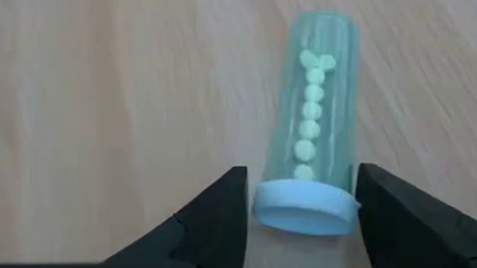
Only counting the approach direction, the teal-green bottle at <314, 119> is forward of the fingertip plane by 0.011 m.
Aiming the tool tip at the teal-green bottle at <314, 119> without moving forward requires 0.004 m right and 0.014 m up.
